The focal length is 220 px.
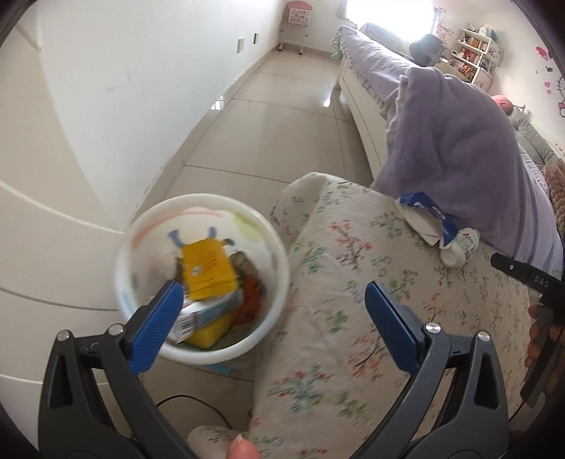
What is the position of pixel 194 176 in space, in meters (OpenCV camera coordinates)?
(-0.274, -0.166, 0.697)

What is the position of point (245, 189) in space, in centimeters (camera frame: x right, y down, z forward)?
(-9.4, -11.4, 69.3)

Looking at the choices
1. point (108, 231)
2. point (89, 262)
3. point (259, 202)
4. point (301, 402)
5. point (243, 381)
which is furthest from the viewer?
point (259, 202)

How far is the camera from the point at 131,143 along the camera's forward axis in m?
0.404

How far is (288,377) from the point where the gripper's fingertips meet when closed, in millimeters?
96

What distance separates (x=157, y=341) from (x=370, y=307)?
0.324 feet

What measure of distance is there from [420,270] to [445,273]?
2.18 inches

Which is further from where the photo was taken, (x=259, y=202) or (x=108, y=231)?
(x=259, y=202)

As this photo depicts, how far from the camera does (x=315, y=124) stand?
3.298ft

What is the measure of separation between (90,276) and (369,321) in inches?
13.96

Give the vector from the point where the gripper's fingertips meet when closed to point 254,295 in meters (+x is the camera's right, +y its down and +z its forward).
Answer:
(-0.027, 0.064, 0.160)

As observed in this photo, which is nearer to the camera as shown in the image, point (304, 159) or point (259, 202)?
point (259, 202)

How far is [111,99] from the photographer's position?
0.282 metres

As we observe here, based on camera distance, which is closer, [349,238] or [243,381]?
[349,238]

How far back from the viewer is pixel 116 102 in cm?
30.0

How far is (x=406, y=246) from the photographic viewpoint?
240 mm

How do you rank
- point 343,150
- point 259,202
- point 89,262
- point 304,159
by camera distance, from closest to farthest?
1. point 89,262
2. point 259,202
3. point 304,159
4. point 343,150

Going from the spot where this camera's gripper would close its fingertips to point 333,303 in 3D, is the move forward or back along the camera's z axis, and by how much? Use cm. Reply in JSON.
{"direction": "forward", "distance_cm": 5.9}

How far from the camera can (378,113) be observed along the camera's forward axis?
699 millimetres

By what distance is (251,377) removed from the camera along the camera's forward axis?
39.2cm

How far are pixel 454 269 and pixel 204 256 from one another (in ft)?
1.176

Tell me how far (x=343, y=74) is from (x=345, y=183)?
145.0cm

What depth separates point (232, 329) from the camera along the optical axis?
0.268 m

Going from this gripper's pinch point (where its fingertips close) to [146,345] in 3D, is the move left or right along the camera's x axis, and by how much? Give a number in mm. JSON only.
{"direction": "left", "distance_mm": 48}

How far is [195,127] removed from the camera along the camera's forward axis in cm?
73.2

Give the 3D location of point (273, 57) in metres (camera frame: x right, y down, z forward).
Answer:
(-0.008, -1.756, 1.793)

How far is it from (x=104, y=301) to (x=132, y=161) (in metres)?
0.336
